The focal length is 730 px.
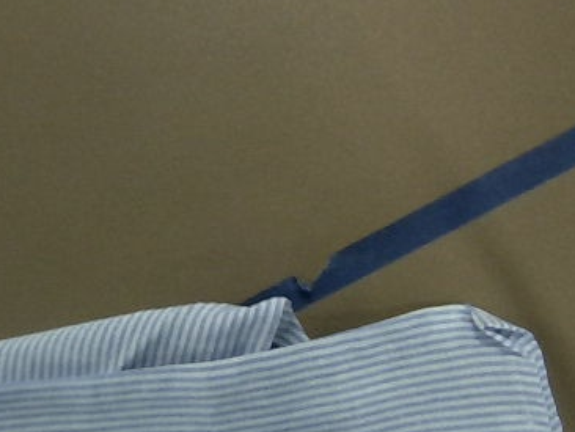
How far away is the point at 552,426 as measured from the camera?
0.192 m

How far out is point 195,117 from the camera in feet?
0.704

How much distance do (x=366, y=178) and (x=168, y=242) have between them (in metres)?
0.060

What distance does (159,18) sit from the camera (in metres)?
0.218

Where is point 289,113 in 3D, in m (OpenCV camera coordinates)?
(0.000, -0.029, 0.213)

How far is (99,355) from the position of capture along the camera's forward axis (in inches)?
7.75

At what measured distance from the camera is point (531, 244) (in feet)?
0.678

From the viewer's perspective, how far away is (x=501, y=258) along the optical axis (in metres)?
0.207

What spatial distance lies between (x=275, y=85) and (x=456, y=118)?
0.170ft

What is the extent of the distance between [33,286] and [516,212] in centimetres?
14.1

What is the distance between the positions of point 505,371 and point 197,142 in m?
0.106

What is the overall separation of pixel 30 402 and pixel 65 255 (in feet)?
0.146

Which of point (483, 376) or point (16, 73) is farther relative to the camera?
point (16, 73)

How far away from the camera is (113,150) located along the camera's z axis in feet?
0.705

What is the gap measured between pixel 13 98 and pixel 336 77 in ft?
0.318

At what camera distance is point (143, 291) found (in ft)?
0.692

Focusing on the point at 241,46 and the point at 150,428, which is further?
the point at 241,46

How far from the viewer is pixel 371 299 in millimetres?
208

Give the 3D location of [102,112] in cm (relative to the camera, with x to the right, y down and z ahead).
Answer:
(-5.5, -3.1, 21.6)

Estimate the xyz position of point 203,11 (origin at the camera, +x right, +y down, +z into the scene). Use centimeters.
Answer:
(-2.5, -6.0, 21.7)
